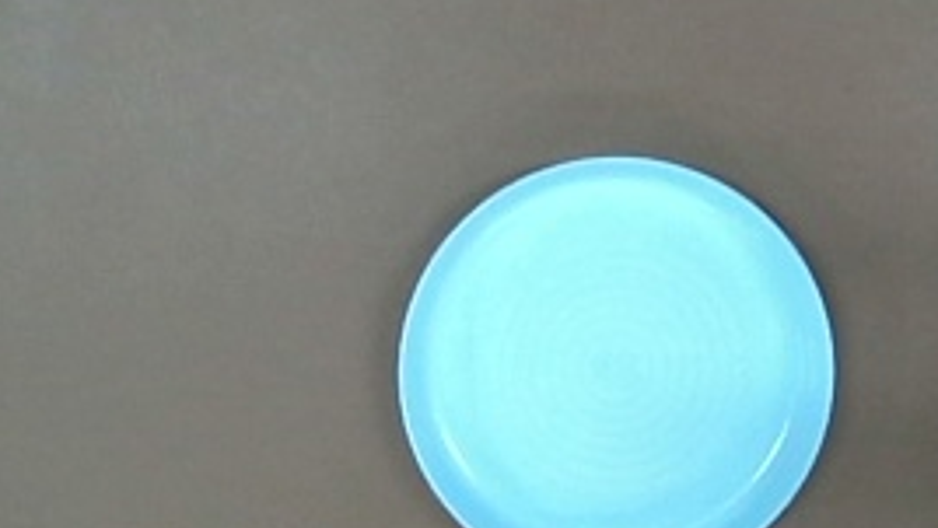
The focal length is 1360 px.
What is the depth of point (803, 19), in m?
0.589
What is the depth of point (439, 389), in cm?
58.8
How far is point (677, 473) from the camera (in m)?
0.596
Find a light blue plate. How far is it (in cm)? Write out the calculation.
Location: (617, 365)
Opposite edges: (400, 372), (831, 372)
Apparent size = 831 - 400 = 431 px
Physical size: about 18.5 cm
Distance from the camera = focal length * physical size / apparent size = 1360 * 18.5 / 431 = 58.4 cm
